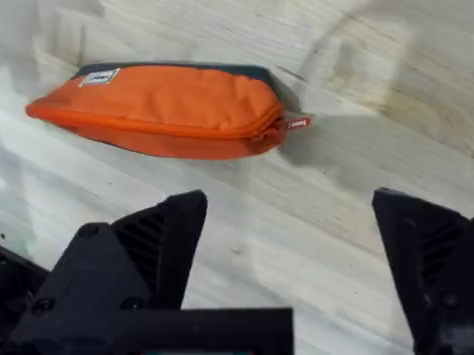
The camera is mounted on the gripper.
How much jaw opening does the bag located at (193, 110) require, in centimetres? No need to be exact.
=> About 8 cm.
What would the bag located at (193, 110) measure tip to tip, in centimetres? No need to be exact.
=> About 22 cm.
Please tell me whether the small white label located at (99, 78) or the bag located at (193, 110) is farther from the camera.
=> The small white label.
